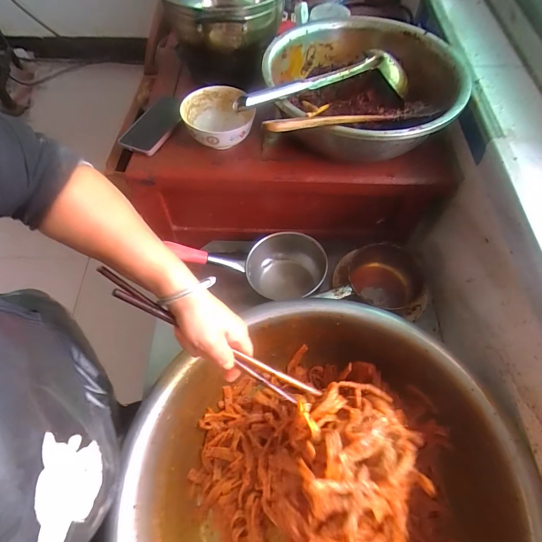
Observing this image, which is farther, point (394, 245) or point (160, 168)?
point (394, 245)

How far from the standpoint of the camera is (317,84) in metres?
0.571

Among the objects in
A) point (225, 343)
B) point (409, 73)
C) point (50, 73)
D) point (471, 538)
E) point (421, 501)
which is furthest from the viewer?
point (50, 73)

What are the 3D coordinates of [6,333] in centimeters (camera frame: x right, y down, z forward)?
(-18.3, 4.3, 24.0)

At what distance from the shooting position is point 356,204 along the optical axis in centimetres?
68.3

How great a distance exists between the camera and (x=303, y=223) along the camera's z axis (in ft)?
2.444

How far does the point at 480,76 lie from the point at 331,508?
0.707 metres

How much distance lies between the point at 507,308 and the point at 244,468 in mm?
486

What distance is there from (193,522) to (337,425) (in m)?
0.321

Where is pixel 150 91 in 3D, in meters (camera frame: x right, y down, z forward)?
(-0.271, -0.405, 0.784)

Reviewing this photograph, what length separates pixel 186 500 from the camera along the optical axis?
0.567 meters

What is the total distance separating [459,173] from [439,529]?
1.912ft

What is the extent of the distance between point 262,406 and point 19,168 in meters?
0.509

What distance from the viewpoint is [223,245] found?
0.815m

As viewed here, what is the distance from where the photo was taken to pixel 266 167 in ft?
2.049

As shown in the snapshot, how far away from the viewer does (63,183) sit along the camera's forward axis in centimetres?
34.1

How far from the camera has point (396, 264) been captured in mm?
745

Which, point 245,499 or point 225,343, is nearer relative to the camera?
point 225,343

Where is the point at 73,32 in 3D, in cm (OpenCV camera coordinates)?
(-105.0, -127.0, 185.3)

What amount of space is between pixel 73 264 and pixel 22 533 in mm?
640

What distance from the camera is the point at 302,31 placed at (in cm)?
67.0

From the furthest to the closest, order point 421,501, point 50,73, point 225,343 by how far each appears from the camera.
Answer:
point 50,73 > point 421,501 > point 225,343

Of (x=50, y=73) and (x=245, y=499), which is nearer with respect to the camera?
(x=245, y=499)
